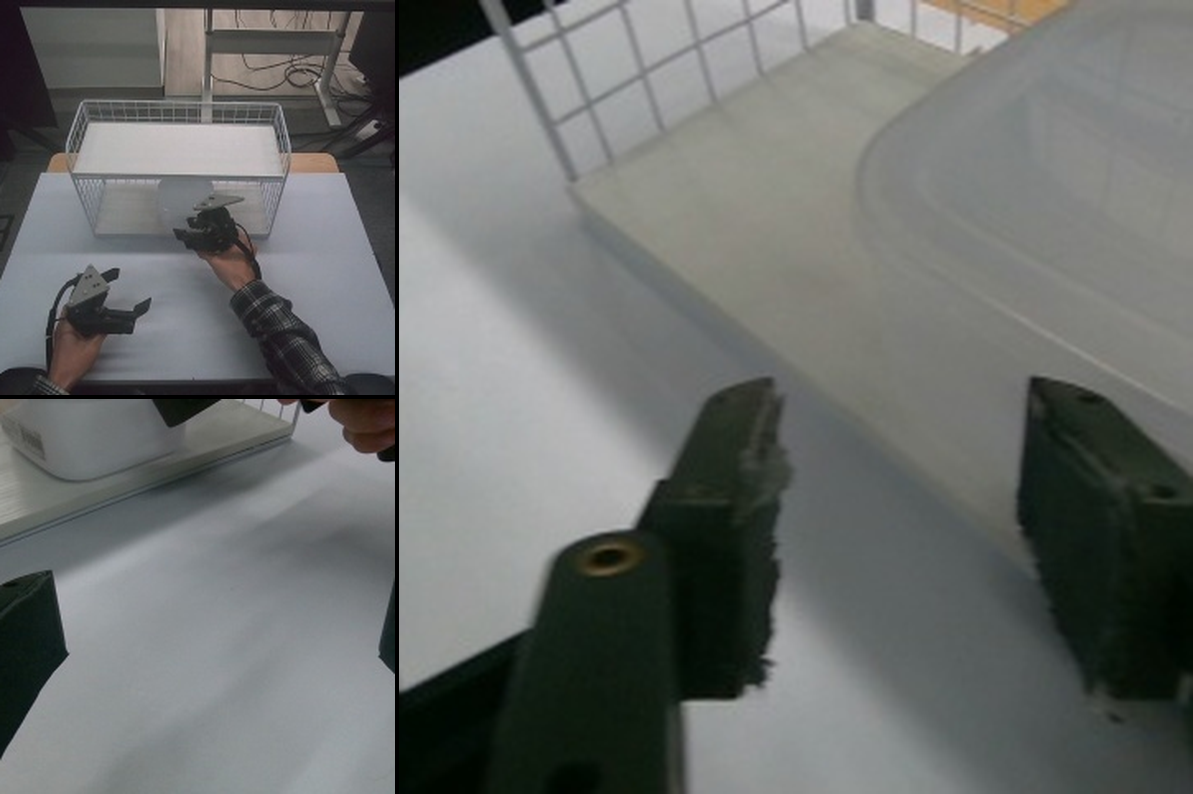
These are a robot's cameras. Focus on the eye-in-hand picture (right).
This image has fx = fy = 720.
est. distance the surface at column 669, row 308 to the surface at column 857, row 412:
0.09 metres
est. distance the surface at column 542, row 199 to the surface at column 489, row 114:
0.08 metres
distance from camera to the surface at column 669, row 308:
0.24 metres
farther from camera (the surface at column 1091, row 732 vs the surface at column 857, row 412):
the surface at column 857, row 412
